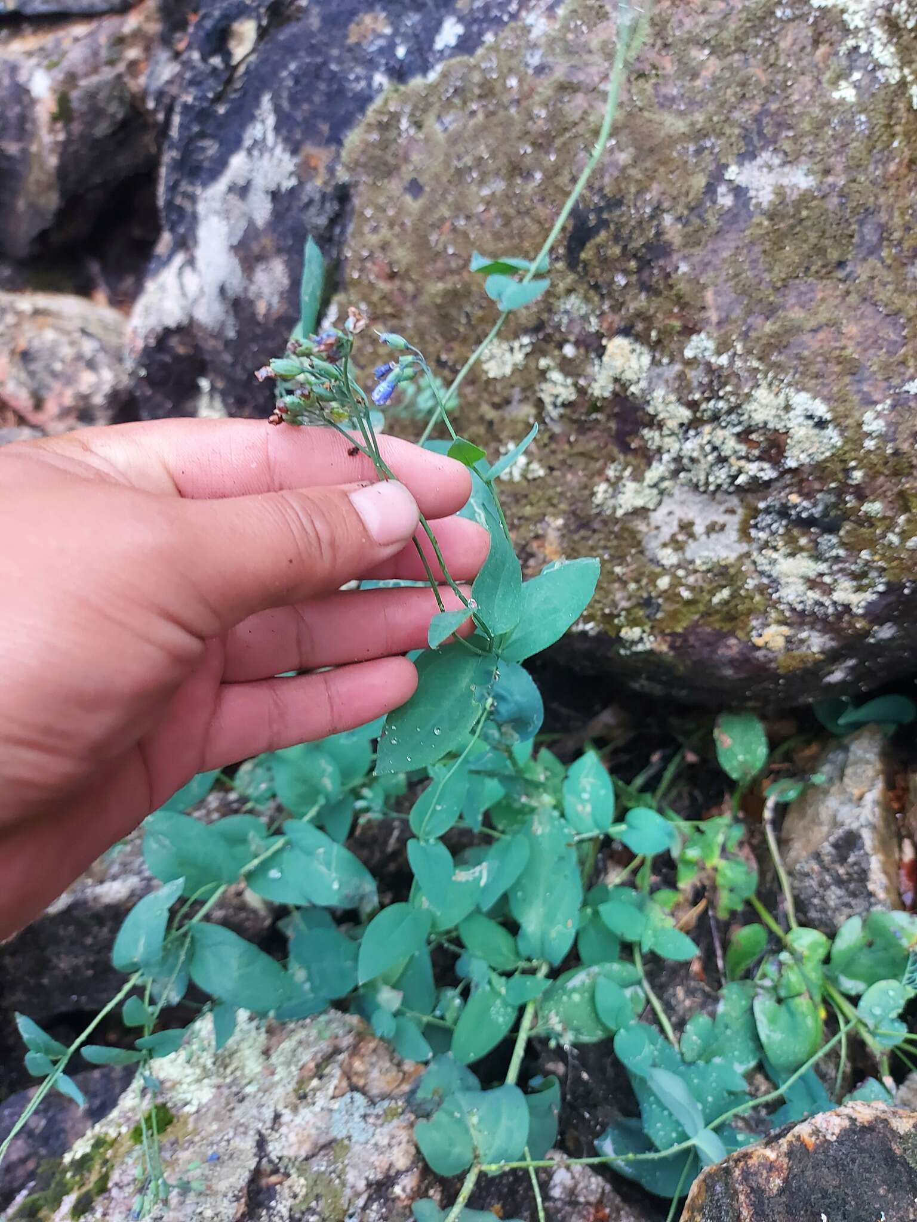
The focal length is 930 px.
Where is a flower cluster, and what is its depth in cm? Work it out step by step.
Position in the image: (316, 376)
Opposite edges: (286, 423), (357, 311)
Apparent size = √((357 - 286)² + (423 - 311)²) = 133 px
Real size ≈ 2.9 cm
Depth = focal length · real size / apparent size = 930 · 2.9 / 133 = 20.3 cm
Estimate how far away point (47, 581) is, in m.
0.192
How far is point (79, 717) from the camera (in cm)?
19.9
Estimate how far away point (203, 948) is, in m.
0.262
